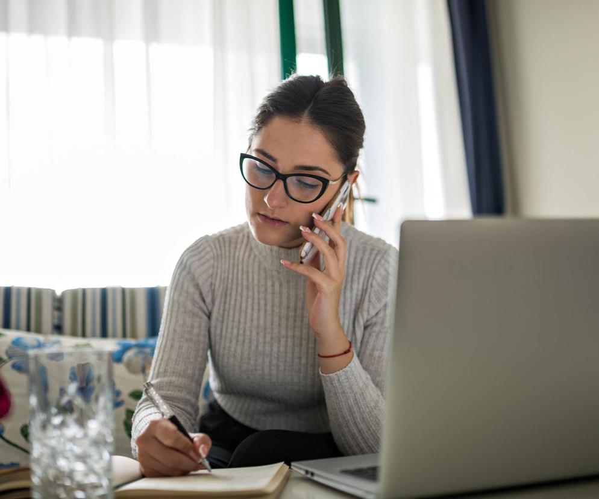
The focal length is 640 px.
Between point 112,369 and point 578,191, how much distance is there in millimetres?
2651

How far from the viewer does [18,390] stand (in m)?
1.72

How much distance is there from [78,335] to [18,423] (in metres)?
0.35

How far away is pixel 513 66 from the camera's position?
3.25 meters

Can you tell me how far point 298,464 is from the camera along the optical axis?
789 mm

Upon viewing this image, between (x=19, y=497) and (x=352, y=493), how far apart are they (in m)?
0.36

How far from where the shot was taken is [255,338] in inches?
54.5

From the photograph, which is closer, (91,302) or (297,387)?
(297,387)

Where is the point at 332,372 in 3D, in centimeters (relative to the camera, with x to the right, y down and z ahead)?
(6, 23, 118)

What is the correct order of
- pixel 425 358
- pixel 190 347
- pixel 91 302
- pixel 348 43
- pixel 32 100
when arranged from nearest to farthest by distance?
pixel 425 358, pixel 190 347, pixel 91 302, pixel 32 100, pixel 348 43

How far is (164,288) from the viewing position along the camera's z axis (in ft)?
6.75

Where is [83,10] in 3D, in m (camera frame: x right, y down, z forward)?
(-0.92, -1.02, 2.72)

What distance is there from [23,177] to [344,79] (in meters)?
1.66

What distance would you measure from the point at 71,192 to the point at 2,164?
0.28m

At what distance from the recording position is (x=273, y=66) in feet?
9.71

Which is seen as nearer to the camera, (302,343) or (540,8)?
(302,343)

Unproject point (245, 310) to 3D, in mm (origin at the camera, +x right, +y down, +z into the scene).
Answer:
(-118, 133, 1399)

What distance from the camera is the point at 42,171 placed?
8.55 feet

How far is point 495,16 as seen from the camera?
3.36 m

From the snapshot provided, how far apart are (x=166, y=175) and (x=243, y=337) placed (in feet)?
5.12

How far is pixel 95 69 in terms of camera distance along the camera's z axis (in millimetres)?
2715

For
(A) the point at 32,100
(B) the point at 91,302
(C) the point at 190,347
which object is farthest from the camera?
(A) the point at 32,100

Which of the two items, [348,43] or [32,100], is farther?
[348,43]
